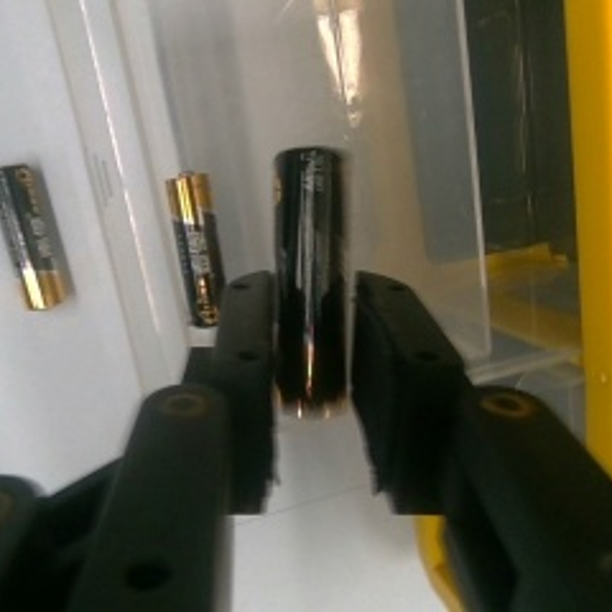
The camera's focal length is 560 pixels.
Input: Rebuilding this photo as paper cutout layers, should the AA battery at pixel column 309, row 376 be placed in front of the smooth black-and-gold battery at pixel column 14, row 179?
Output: Yes.
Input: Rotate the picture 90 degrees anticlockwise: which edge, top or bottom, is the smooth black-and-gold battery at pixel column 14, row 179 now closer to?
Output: Bottom.
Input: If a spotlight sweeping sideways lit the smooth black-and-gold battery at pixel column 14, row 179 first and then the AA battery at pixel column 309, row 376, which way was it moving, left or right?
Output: Right.
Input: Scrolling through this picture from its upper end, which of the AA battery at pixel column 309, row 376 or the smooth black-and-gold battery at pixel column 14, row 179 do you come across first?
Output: The smooth black-and-gold battery.
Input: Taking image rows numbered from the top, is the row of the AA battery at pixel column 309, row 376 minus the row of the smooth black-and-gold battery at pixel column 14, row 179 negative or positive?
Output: Positive.
